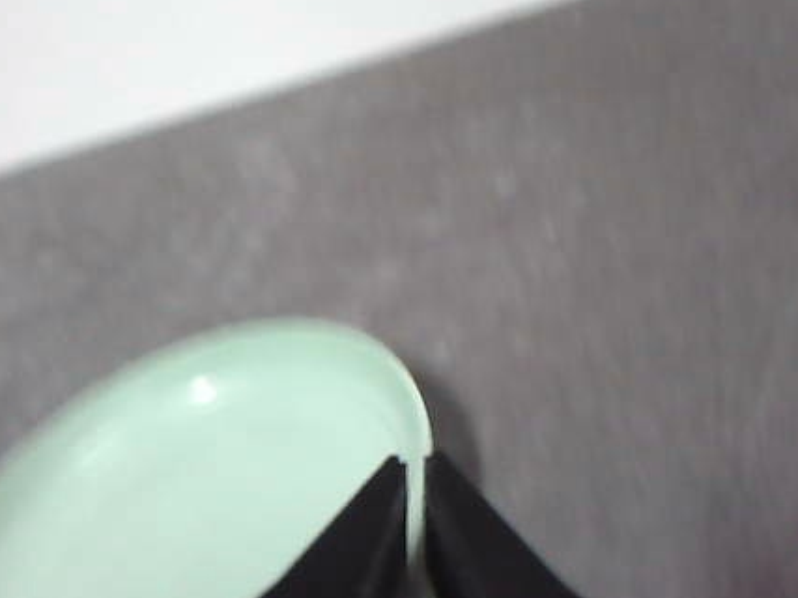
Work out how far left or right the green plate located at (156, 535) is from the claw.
left 9.9 centimetres
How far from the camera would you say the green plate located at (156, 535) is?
32.7 centimetres
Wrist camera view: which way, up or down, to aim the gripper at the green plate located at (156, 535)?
down
